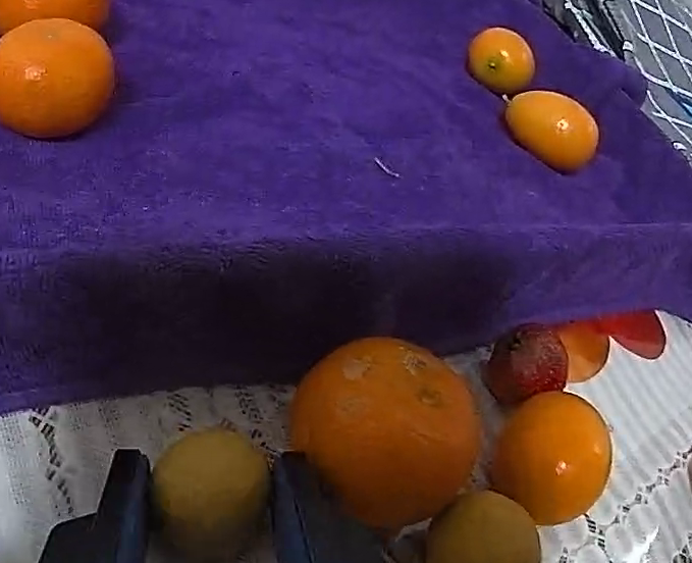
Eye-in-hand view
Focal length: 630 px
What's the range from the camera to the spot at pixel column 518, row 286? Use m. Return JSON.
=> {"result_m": 0.170}
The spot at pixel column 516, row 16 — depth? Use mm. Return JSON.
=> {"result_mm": 332}
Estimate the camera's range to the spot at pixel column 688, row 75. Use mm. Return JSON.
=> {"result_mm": 409}
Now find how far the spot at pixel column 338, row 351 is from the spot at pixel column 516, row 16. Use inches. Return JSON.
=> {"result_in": 11.0}
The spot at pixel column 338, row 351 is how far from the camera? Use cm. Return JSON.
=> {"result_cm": 13.3}
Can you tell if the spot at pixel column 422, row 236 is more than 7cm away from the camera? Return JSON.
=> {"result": true}
